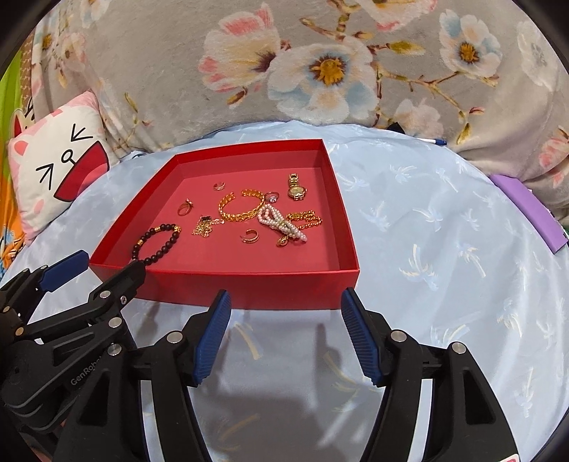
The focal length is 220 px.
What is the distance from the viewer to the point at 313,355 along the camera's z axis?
0.140 metres

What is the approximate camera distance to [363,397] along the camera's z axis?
0.112 m

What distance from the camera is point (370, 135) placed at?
0.381 m

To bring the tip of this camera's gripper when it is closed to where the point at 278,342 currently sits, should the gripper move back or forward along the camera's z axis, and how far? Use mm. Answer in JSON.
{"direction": "forward", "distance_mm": 20}

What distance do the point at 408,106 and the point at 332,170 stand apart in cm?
32.0

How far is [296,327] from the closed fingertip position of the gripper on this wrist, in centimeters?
4.2

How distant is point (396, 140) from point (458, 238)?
233 millimetres

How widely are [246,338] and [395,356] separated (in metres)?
0.116

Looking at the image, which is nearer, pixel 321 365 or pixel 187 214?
pixel 321 365

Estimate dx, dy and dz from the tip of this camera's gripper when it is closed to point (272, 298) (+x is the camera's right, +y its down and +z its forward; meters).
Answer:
(-0.011, 0.007, 0.025)

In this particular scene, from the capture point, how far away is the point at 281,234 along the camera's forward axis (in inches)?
9.09

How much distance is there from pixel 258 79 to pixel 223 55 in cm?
9.2

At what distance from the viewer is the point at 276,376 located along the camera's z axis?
0.129 m

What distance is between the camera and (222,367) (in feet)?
0.441

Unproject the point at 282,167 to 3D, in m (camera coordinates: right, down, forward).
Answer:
(-0.006, -0.111, 0.332)

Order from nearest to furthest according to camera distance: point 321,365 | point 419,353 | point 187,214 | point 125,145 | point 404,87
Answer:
1. point 419,353
2. point 321,365
3. point 187,214
4. point 404,87
5. point 125,145

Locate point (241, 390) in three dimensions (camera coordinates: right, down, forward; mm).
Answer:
(-30, 103, 122)

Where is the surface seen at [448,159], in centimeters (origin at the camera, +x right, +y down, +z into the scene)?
(30.6, -14.9, 31.2)

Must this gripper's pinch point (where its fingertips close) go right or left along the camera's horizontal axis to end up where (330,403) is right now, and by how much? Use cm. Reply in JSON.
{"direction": "right", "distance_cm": 2.8}

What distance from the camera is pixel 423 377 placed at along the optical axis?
60 millimetres

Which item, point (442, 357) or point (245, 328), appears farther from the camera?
point (245, 328)

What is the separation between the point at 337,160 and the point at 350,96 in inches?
6.91

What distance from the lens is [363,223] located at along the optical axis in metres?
0.239

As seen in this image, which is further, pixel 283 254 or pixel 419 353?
pixel 283 254

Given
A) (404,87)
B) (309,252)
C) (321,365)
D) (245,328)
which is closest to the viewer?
(321,365)

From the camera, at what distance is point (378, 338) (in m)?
0.074

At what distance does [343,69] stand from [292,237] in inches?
13.94
